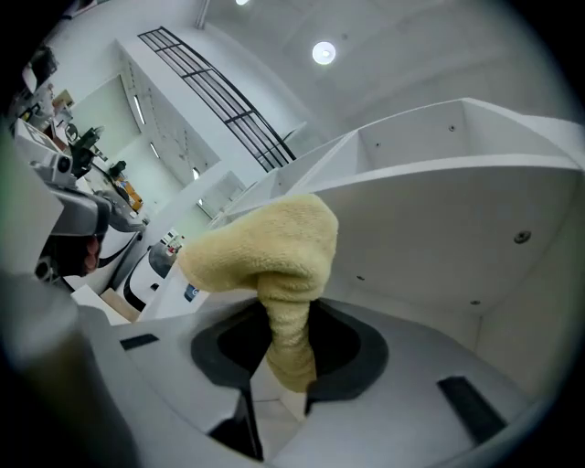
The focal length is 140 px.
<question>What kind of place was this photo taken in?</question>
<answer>It is an indoor room with white walls, ceiling lights and a railing up high.</answer>
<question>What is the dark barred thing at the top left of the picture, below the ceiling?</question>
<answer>A black metal railing</answer>
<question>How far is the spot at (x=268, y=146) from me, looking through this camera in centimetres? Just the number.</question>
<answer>247.5</answer>
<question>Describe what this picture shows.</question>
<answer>A gripper with black jaws holds a pale yellow fuzzy cloth in front of a white shelf unit, with a cluttered room in the background on the left.</answer>
